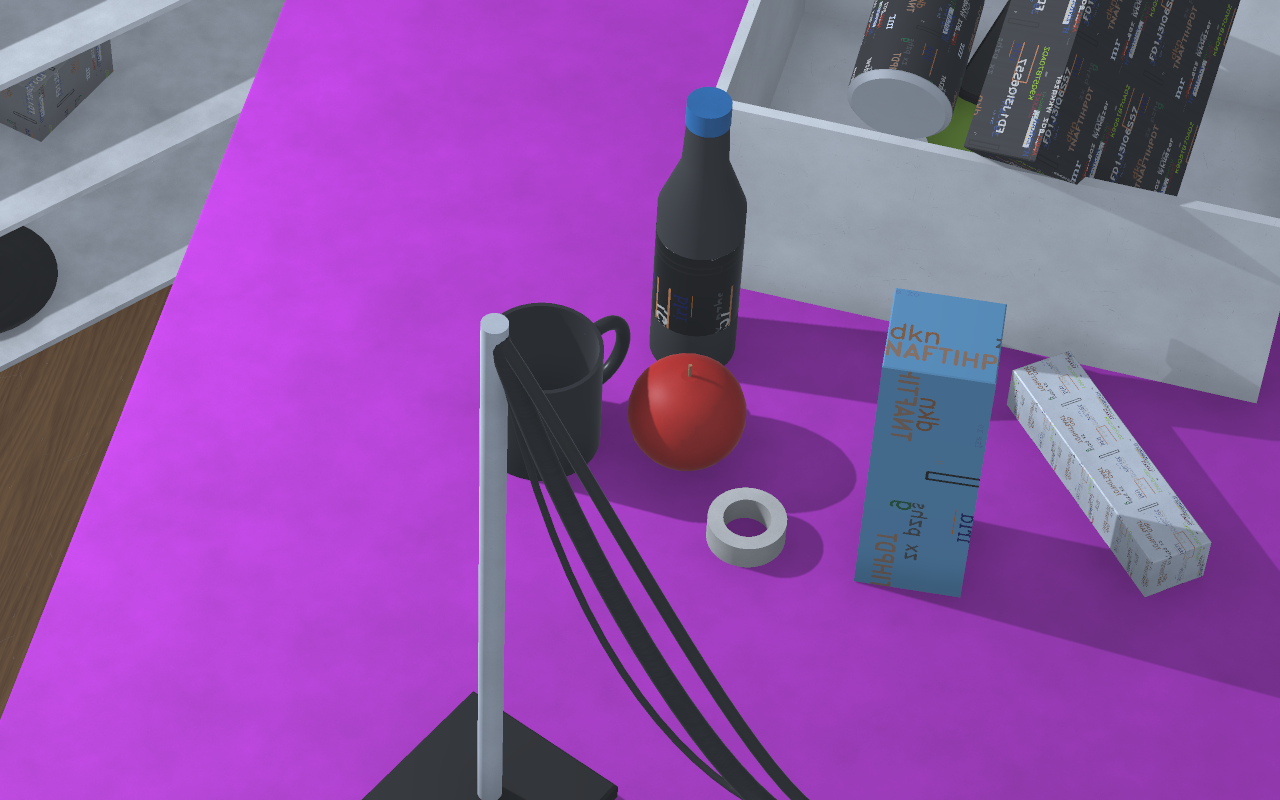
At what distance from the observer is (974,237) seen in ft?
7.953

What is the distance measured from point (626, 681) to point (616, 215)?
618 mm

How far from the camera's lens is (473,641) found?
230.5 cm

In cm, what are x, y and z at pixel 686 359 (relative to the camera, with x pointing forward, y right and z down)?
(237.8, 3.1, -2.7)

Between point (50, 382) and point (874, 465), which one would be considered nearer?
point (874, 465)

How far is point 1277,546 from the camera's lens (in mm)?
2383

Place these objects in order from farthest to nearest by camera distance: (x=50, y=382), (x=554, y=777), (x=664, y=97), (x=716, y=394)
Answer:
(x=50, y=382), (x=664, y=97), (x=716, y=394), (x=554, y=777)

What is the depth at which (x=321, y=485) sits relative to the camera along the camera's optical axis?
238.7 centimetres

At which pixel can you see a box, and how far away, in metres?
(1108, 474), 2.371 metres

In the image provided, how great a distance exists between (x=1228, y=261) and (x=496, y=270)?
51.5 centimetres

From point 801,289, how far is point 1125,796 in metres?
0.461

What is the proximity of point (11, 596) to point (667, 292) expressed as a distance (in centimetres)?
115.9

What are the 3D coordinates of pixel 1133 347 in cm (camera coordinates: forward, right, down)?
(246.0, 34.0, -3.6)

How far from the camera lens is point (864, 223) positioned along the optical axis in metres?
2.442

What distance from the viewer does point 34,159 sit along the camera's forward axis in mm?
3486

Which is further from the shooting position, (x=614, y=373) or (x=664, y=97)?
(x=664, y=97)

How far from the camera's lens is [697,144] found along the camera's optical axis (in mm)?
2322

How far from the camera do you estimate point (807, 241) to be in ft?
8.104
